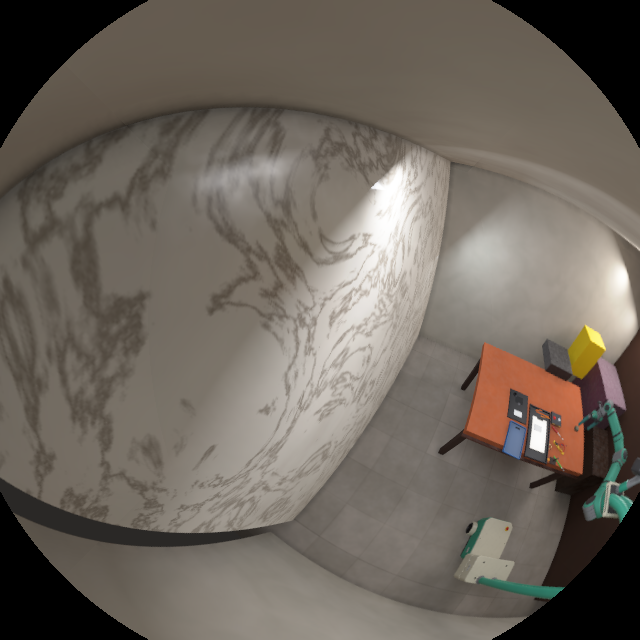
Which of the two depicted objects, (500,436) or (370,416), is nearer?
(500,436)

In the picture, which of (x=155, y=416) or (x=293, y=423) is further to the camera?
(x=293, y=423)

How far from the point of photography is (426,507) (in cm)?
126.9

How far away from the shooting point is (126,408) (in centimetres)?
17.7

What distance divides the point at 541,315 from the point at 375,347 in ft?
7.371

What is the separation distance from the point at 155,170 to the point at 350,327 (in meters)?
0.591

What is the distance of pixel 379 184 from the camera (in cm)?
48.2

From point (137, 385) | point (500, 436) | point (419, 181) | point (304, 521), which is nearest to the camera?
point (137, 385)

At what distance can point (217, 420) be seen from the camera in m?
0.320

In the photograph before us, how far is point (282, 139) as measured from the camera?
0.737 feet

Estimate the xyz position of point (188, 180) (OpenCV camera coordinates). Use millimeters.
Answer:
(-135, -143, 163)

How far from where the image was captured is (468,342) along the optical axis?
7.817ft

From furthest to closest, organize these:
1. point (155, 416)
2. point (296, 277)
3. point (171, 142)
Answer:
point (296, 277) > point (155, 416) > point (171, 142)

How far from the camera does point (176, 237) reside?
18.1 cm

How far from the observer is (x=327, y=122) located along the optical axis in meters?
0.265

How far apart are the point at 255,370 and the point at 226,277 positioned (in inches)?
7.01

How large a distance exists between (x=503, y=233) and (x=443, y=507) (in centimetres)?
261.1

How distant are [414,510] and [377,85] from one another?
2.361 metres

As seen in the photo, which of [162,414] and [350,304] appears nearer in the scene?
[162,414]

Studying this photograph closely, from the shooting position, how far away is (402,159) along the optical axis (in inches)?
21.49

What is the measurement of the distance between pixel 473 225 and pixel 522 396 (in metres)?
1.651

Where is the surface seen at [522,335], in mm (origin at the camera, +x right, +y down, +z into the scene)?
(2390, 183, 1793)

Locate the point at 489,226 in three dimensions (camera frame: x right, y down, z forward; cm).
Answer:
(163.1, -90.0, 152.4)
